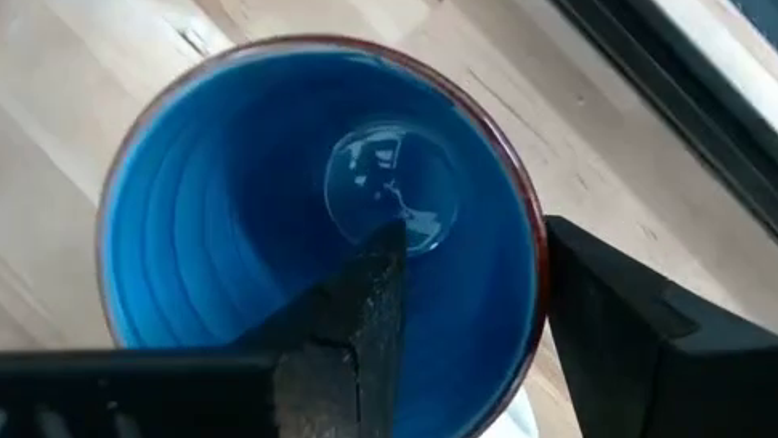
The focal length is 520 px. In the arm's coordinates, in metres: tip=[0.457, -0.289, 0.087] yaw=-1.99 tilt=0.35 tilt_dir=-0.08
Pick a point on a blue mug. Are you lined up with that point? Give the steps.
Blue mug: pixel (313, 140)
Going straight down, the gripper lands at: (485, 191)
Offset right in the image ≈ -0.047 m
Offset up in the image ≈ 0.020 m
Image right, in the arm's axes = (cos(yaw), sin(yaw)) = (cos(-1.99), sin(-1.99)) = (-0.407, -0.913)
Image up, in the arm's axes = (-sin(yaw), cos(yaw)) = (0.913, -0.407)
Move = offset right × image right + offset up × image up = -0.047 × (-0.407, -0.913) + 0.020 × (0.913, -0.407) = (0.037, 0.035) m
New position = tip + move = (0.457, -0.289) + (0.037, 0.035) = (0.494, -0.254) m
Length of the move = √(0.037² + 0.035²) = 0.051 m
Lined up (within 0.02 m)? 0.051 ≥ 0.02, so no
